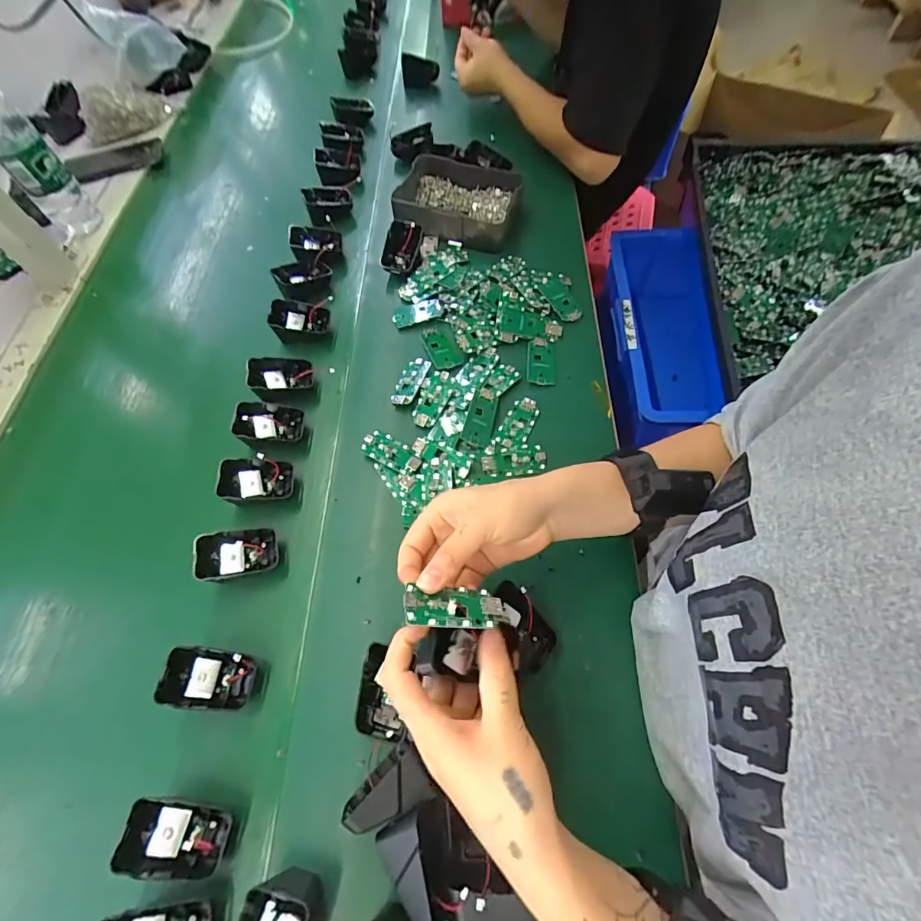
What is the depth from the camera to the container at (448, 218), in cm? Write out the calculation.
Edges: (392, 193), (515, 218)
Actual size across the line of sight: about 17.3 cm
Apparent size = sqrt((515 - 392)^2 + (218 - 193)^2) = 126 px
Focal length: about 460 px
Distance from the camera = focal length * actual size / apparent size = 460 * 17.3 / 126 = 63.2 cm
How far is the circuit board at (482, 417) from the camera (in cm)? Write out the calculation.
Edges: (490, 388), (472, 447)
Actual size across the line of sight: about 6.5 cm
Apparent size = sqrt((490 - 472)^2 + (447 - 388)^2) = 62 px
Distance from the camera = focal length * actual size / apparent size = 460 * 6.5 / 62 = 48.2 cm
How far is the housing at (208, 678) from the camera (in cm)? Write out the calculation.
Edges: (163, 672), (260, 688)
Actual size across the line of sight: about 8.1 cm
Apparent size = sqrt((260 - 163)^2 + (688 - 672)^2) = 98 px
Distance from the camera = focal length * actual size / apparent size = 460 * 8.1 / 98 = 38.0 cm
